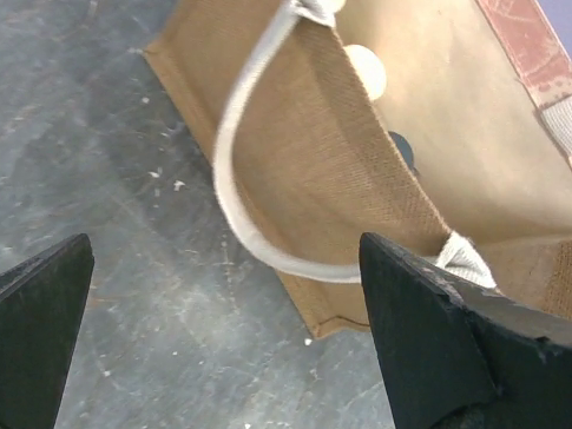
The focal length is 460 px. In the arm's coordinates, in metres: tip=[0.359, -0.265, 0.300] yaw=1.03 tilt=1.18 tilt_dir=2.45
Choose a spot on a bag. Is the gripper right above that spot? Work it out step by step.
Bag: pixel (353, 158)
Going straight down, the gripper lands at: (113, 284)
Error right in the picture ≈ 0.102 m
Error up in the picture ≈ 0.059 m
Picture right, in the arm's axes = (cos(yaw), sin(yaw)) = (cos(1.03), sin(1.03)) = (0.515, 0.857)
Picture up, in the arm's axes = (-sin(yaw), cos(yaw)) = (-0.857, 0.515)
Move = error right × picture right + error up × picture up = 0.102 × (0.515, 0.857) + 0.059 × (-0.857, 0.515) = (0.002, 0.118) m
New position = tip + move = (0.359, -0.265) + (0.002, 0.118) = (0.361, -0.147) m
Length of the move = √(0.002² + 0.118²) = 0.118 m
Lined up (within 0.02 m)? 0.118 ≥ 0.02, so no
